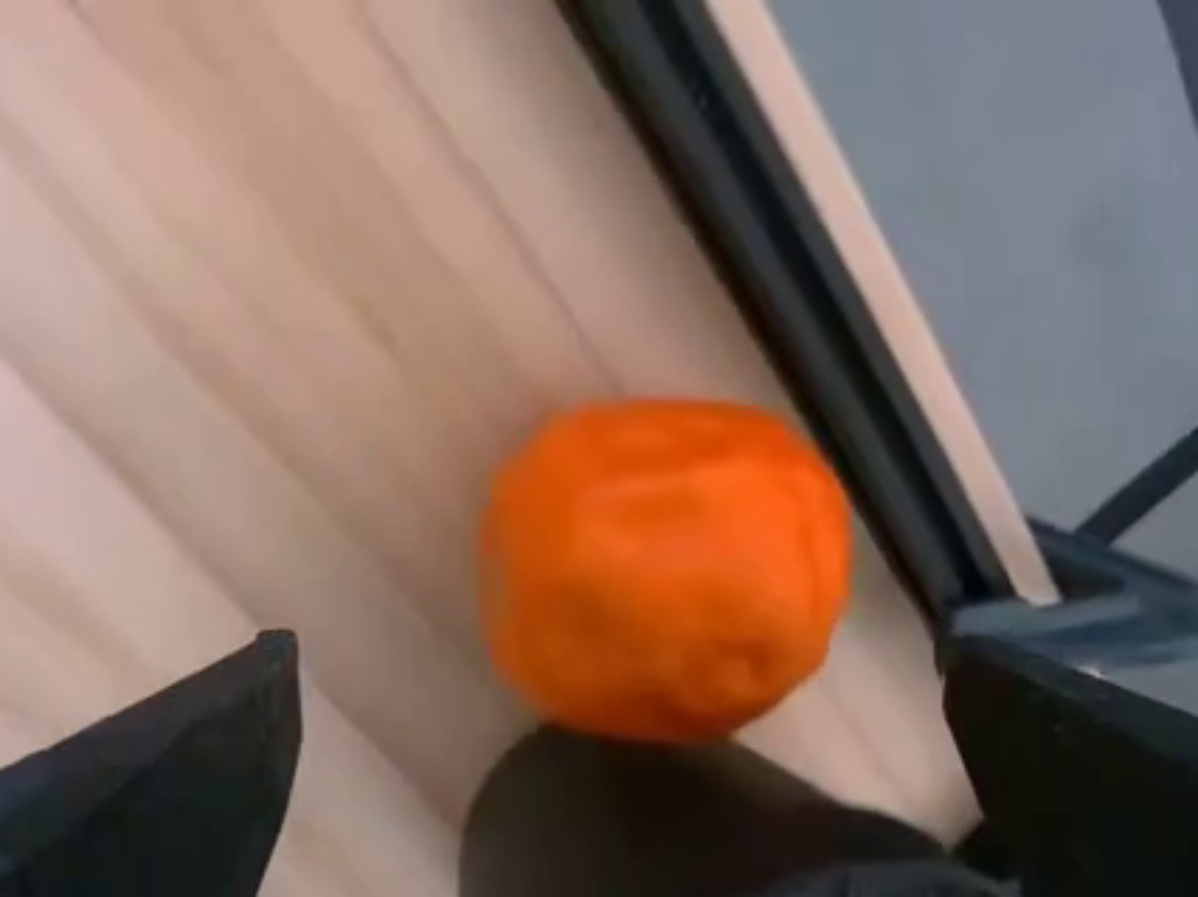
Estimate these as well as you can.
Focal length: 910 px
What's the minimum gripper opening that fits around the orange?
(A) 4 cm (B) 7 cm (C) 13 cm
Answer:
B
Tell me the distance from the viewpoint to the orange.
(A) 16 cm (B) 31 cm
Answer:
A
